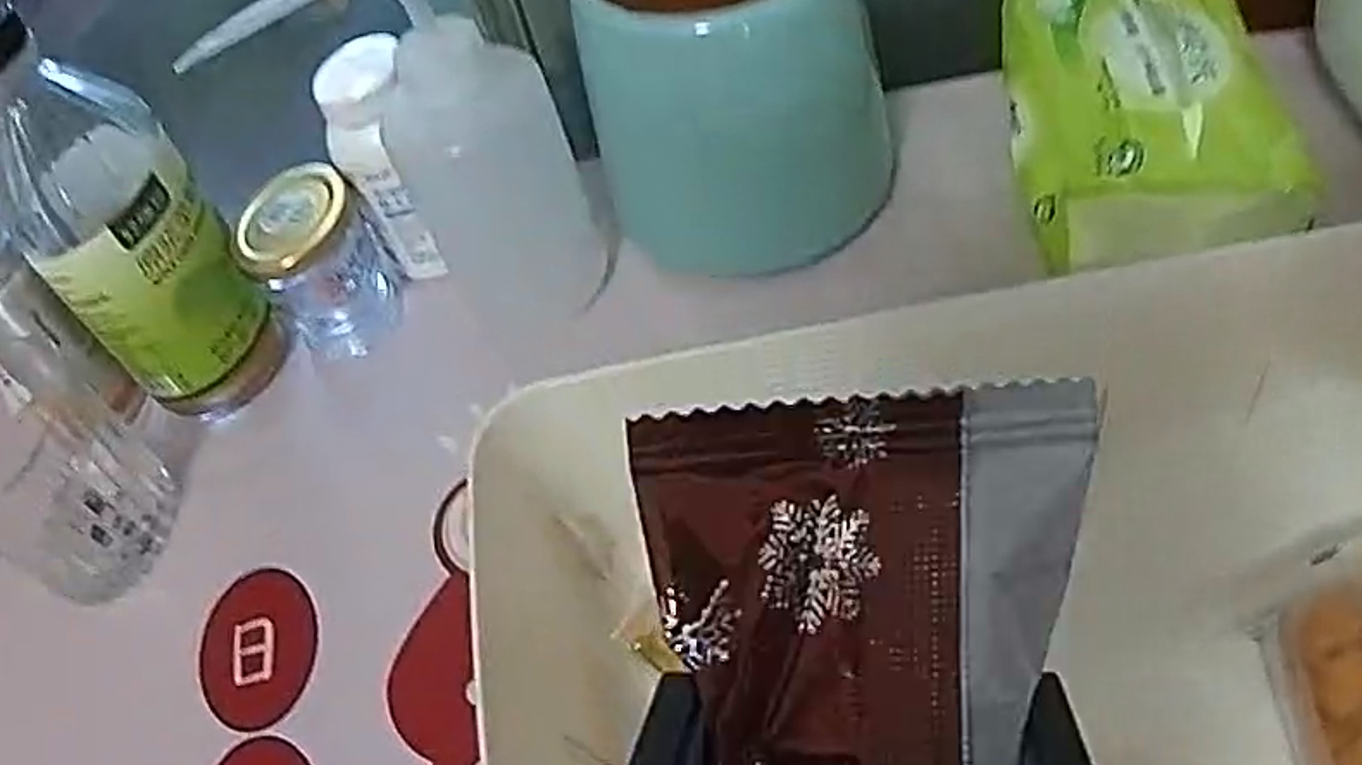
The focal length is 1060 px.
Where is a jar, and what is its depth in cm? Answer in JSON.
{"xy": [738, 102], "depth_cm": 33.6}
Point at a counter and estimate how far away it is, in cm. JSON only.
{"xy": [23, 757], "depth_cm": 32.1}
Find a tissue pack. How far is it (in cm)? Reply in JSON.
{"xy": [1152, 111], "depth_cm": 34.2}
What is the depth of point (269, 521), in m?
0.371
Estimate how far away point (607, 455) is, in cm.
30.8
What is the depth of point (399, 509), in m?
0.368
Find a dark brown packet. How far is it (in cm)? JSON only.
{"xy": [833, 688], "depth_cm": 10.7}
